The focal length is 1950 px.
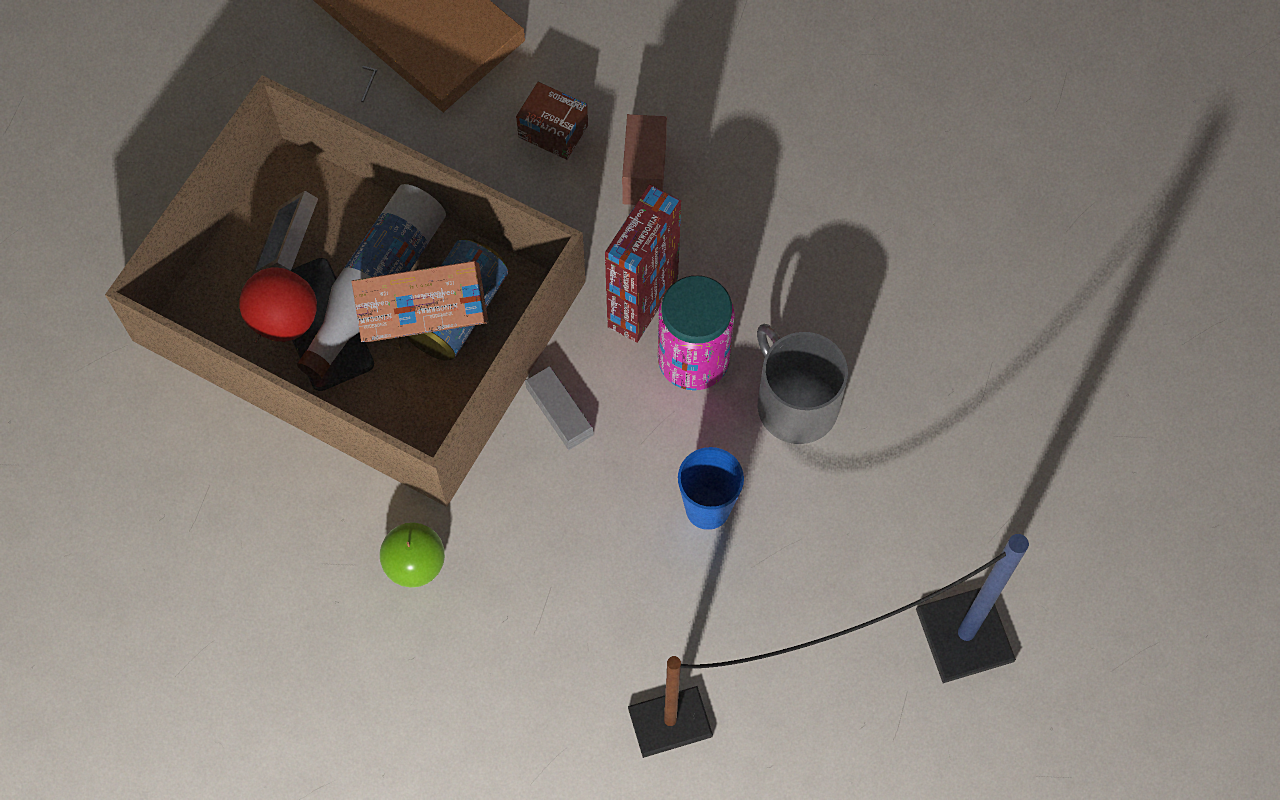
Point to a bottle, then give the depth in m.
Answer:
(374, 259), 2.075 m

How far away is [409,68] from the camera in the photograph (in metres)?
2.234

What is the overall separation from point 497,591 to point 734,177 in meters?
0.549

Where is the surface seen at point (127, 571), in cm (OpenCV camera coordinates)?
(-53.5, 17.9, 203.9)

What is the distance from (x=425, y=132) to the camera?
7.331 ft

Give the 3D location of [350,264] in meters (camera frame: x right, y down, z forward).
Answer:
(-0.308, -0.144, 2.080)

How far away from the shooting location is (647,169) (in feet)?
7.038

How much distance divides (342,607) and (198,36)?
72.1cm

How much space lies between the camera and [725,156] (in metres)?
2.223

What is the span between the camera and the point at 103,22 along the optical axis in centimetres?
229.0

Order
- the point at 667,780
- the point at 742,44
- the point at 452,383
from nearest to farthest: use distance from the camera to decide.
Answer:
the point at 667,780, the point at 452,383, the point at 742,44

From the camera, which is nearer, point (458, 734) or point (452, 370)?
point (458, 734)

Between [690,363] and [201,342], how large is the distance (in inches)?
19.87

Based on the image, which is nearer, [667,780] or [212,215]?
[667,780]

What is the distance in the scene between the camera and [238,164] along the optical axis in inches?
84.84

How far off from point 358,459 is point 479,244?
26.5 centimetres

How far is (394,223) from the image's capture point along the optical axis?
2.091 metres

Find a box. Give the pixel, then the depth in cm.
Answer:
(643, 155), 215.2 cm

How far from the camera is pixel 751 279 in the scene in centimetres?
216.5
